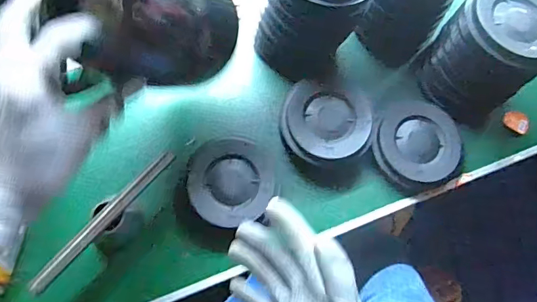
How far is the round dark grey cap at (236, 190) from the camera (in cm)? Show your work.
Edge pixels: (230, 137), (230, 231)
Real size parallel to the image plane ≈ 12.0 cm
Apparent size = 231 - 137 = 94 px
Focal length ≈ 440 px
Distance = focal length × real size / apparent size = 440 × 12.0 / 94 = 56.2 cm
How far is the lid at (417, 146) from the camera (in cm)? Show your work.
Edge pixels: (417, 100), (417, 193)
Real size parallel to the image plane ≈ 12.4 cm
Apparent size = 193 - 100 = 93 px
Distance = focal length × real size / apparent size = 440 × 12.4 / 93 = 58.7 cm
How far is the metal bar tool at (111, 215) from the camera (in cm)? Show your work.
Edge pixels: (170, 152), (31, 293)
Real size parallel to the image plane ≈ 22.3 cm
Apparent size = √((170 - 31)² + (293 - 152)²) = 198 px
Distance = focal length × real size / apparent size = 440 × 22.3 / 198 = 49.6 cm
